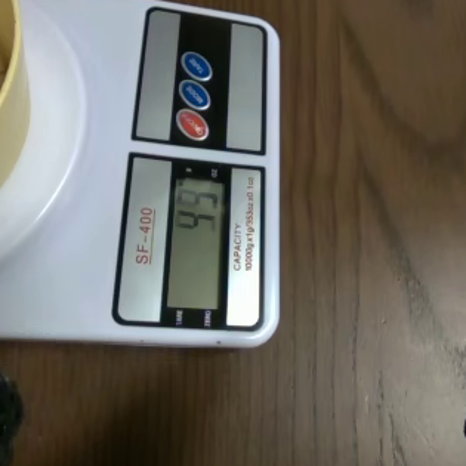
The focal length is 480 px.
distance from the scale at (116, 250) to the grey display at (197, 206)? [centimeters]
That's roughly 3.6 cm.

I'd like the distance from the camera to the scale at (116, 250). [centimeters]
17.9 cm from the camera.

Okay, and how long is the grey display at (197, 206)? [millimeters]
Maybe 52 mm.

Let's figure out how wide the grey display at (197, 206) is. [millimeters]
Probably around 19 mm.

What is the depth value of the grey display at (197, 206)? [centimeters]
It's roughly 19.2 cm from the lens.

